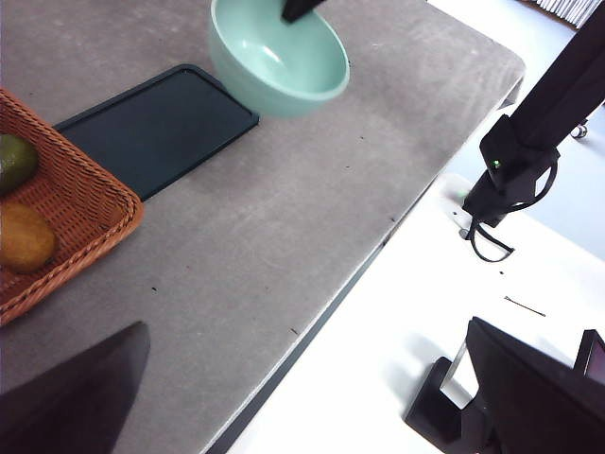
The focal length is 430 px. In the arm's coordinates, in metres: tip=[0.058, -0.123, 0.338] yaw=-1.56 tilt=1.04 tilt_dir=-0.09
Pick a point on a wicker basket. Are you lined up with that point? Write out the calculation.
Wicker basket: pixel (85, 203)
Spot straight below the gripper: below the picture
Error right in the picture ≈ -0.208 m
Error up in the picture ≈ 0.265 m
Picture right, in the arm's axes = (cos(yaw), sin(yaw)) = (cos(-1.56), sin(-1.56)) = (0.011, -1.000)
Picture up, in the arm's axes = (-sin(yaw), cos(yaw)) = (1.000, 0.011)
Move = error right × picture right + error up × picture up = -0.208 × (0.011, -1.000) + 0.265 × (1.000, 0.011) = (0.263, 0.211) m
Target = tip + move = (0.058, -0.123) + (0.263, 0.211) = (0.321, 0.088) m
Length of the move = √(0.263² + 0.211²) = 0.337 m
Lined up (within 0.02 m)? 0.337 ≥ 0.02, so no
